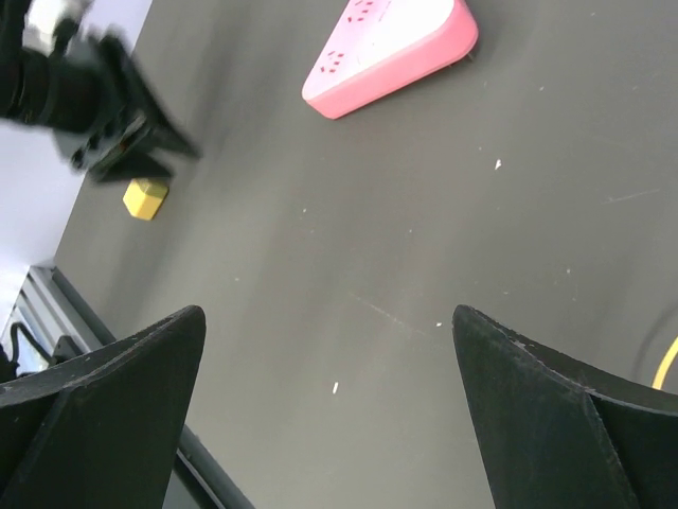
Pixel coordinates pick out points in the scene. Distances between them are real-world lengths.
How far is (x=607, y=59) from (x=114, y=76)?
0.337m

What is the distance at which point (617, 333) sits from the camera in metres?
0.207

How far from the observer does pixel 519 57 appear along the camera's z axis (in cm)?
26.5

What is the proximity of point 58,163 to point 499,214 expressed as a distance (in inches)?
27.07

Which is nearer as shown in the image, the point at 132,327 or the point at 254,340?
the point at 254,340

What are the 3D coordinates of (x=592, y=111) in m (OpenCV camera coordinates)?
(0.144, -0.083, 0.234)

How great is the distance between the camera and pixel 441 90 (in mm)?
294

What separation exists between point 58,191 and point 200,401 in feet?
1.642

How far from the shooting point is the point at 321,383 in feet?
0.999

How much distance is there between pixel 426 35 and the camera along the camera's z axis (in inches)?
10.02

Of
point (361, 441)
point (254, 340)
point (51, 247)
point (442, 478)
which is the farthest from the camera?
point (51, 247)

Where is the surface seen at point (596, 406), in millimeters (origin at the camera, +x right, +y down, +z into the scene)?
(43, 25, 69)

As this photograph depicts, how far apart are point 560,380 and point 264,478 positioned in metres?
0.295

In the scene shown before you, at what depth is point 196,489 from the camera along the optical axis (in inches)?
14.22

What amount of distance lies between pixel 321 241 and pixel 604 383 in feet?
0.856

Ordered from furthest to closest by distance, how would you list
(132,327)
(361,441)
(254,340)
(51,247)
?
(51,247) > (132,327) > (254,340) > (361,441)

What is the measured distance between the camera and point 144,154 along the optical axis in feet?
1.242

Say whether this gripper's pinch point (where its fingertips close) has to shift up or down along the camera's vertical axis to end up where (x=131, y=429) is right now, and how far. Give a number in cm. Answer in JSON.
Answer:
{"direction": "down", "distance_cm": 2.0}

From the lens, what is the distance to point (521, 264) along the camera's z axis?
0.240 metres

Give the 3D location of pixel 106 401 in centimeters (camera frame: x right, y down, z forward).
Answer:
(-4.8, 3.0, 8.5)

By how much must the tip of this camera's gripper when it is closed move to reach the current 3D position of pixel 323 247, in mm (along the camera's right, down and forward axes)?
(-8, -28, 179)

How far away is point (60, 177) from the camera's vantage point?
2.174 ft

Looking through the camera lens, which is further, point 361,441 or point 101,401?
point 361,441

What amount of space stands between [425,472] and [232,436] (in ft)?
0.566

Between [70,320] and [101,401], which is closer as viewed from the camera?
[101,401]

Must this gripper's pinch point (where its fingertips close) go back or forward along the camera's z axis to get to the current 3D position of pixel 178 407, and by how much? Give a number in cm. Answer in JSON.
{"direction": "back", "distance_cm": 2.5}

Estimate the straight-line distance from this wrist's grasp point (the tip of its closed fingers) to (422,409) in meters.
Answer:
0.142
